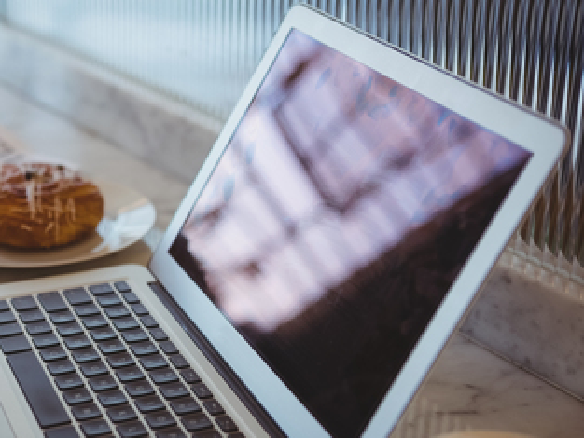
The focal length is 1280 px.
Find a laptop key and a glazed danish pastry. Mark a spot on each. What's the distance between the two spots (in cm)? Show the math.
Laptop key: pixel (38, 390), depth ≈ 78.8 cm
Glazed danish pastry: pixel (30, 205), depth ≈ 96.8 cm
Offset in the image plane ≈ 12.2 cm
Depth offset = 96.8 - 78.8 = 18.0 cm
Straight-line distance = √(offset in the image plane² + depth offset²) = √(12.2² + 18.0²) = 21.7 cm
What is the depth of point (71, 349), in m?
0.83
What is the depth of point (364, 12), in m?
0.94
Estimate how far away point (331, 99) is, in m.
0.81
